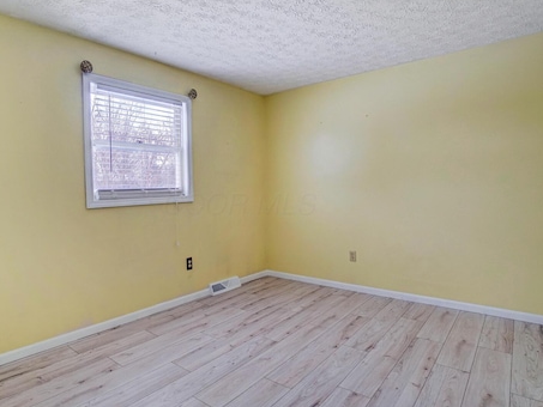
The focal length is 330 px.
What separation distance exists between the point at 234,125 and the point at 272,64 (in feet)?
3.03

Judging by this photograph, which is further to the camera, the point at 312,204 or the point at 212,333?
the point at 312,204

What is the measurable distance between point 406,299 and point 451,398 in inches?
63.0

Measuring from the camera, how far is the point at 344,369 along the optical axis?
2.12 meters

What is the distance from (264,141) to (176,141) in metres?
1.43

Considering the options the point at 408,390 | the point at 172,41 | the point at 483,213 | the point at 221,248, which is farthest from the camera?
the point at 221,248

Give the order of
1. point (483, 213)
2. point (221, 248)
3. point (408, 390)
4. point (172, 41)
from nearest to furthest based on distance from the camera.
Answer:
point (408, 390), point (172, 41), point (483, 213), point (221, 248)

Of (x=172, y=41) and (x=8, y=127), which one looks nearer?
(x=8, y=127)

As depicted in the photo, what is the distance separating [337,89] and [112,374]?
3406 millimetres

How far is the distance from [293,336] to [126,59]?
8.75 feet

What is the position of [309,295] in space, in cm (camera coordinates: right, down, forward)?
(39, 98, 358)

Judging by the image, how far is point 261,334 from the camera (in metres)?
2.59

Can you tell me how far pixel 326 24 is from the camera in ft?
7.96

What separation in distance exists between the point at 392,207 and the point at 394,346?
1.47 metres

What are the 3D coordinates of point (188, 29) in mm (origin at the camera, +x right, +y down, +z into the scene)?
(-615, -1280, 2358)

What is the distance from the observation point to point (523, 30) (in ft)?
8.97

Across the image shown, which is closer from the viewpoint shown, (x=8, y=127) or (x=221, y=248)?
(x=8, y=127)

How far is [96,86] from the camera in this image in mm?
2495

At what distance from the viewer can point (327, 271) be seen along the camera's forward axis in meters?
3.91

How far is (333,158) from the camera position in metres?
3.81

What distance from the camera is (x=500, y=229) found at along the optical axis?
300cm

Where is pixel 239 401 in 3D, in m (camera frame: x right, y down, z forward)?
(-0.18, 1.07, 1.76)

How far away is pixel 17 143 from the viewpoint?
2071 mm
